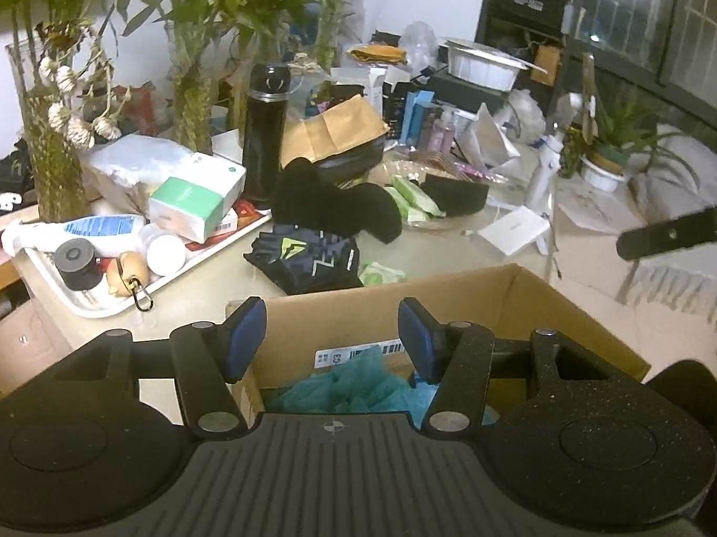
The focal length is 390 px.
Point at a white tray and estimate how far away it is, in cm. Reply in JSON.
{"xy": [95, 303], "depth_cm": 40.7}
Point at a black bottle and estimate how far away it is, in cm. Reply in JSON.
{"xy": [270, 78], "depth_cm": 54.6}
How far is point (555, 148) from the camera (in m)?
0.67
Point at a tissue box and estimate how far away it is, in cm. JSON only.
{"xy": [191, 204], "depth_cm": 49.1}
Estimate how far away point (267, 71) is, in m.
0.55
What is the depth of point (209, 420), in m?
0.06
